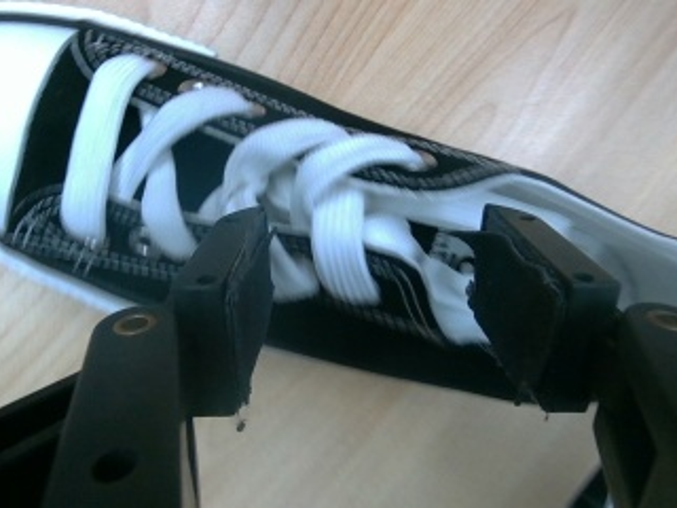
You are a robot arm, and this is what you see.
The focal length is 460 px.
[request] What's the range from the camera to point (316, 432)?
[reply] Approx. 18.3 cm
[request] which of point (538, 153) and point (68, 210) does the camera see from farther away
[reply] Point (538, 153)
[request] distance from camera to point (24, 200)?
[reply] Approx. 16.2 cm
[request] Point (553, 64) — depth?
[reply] Approx. 18.1 cm
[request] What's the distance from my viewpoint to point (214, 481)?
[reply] Approx. 18.2 cm
